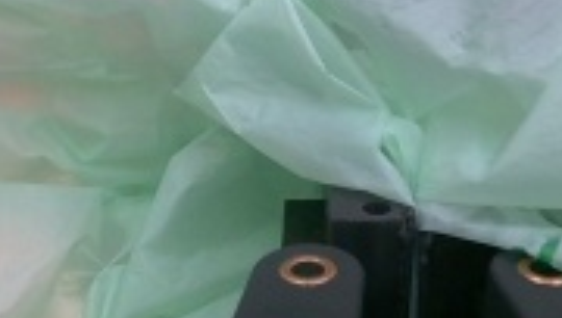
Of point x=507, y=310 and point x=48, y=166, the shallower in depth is point x=507, y=310.
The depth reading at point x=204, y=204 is 11.7cm.
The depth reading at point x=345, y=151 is 9.3cm.
